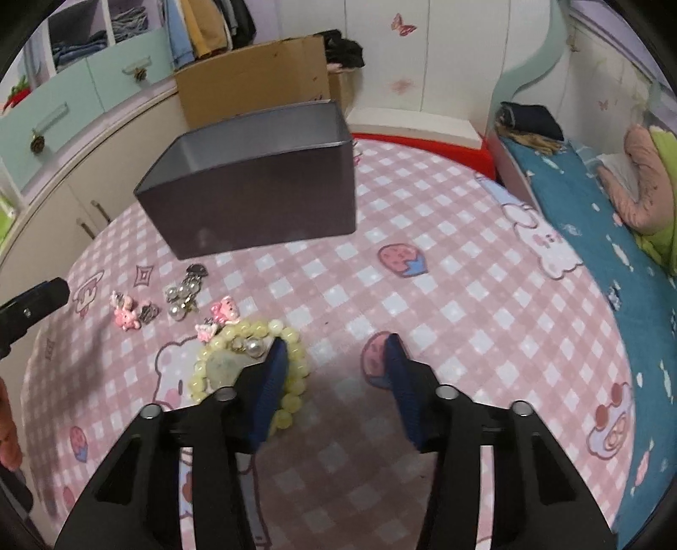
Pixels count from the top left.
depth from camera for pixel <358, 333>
14 cm
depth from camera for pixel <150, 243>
20 cm
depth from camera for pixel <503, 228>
17 cm
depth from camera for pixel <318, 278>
16 cm
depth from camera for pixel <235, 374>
12 cm
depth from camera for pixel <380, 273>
16 cm
